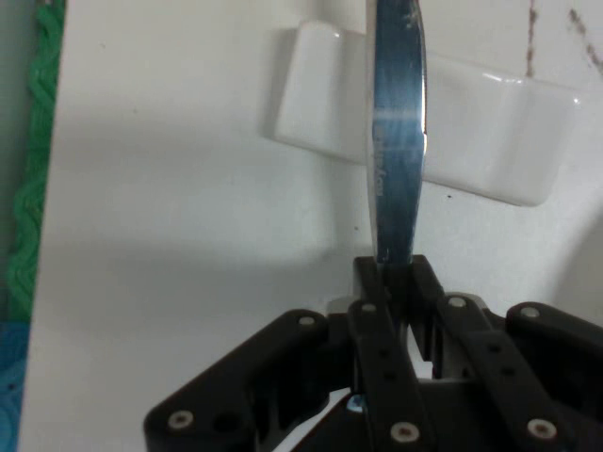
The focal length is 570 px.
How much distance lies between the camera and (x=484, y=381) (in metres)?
0.11

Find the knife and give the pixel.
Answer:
[397, 142]

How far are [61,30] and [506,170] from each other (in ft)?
1.19

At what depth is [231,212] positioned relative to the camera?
22.7 centimetres

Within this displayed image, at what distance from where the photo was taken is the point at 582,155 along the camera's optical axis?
0.723 feet

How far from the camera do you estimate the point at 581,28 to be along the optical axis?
218 mm

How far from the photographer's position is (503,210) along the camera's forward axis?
22.2 centimetres

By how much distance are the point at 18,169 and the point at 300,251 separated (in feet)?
1.07

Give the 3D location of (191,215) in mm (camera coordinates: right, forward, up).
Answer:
(-44, 227, 4)

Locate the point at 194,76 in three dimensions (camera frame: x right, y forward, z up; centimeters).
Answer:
(-4.2, 22.4, 5.9)

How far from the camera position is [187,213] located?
22.7 centimetres

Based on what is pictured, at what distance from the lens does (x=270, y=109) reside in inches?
8.79

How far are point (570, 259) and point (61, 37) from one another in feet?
1.26

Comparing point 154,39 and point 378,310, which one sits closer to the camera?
point 378,310

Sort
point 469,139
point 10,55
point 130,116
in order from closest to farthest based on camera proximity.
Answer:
point 469,139 < point 130,116 < point 10,55

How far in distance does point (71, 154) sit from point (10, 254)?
0.26 metres

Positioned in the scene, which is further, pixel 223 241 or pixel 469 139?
pixel 223 241

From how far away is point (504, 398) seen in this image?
4.01 inches
